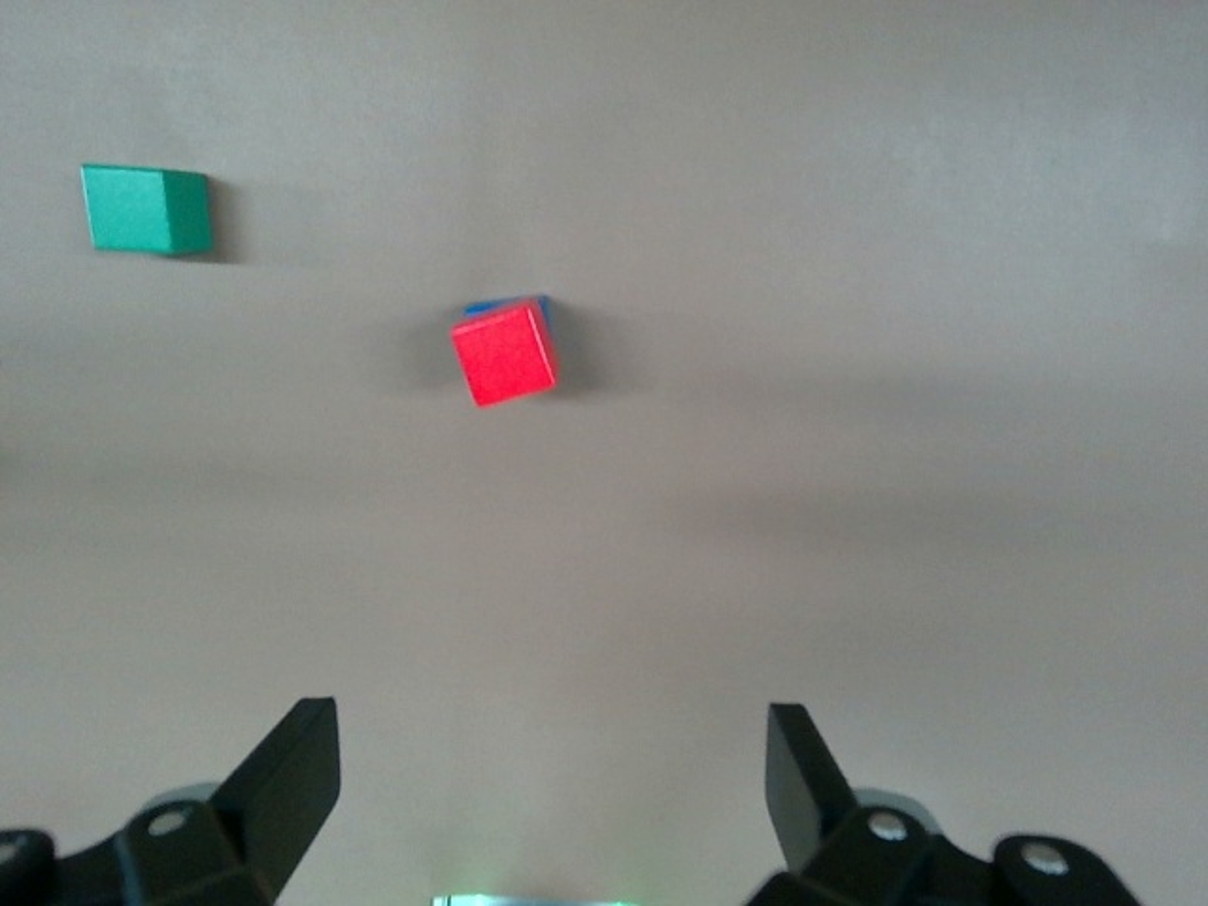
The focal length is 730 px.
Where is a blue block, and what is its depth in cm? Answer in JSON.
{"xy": [508, 304], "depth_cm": 46.0}
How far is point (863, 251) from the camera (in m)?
0.499
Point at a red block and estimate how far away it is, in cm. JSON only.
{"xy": [504, 353], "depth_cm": 42.4}
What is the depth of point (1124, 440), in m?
0.543
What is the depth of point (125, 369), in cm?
51.4
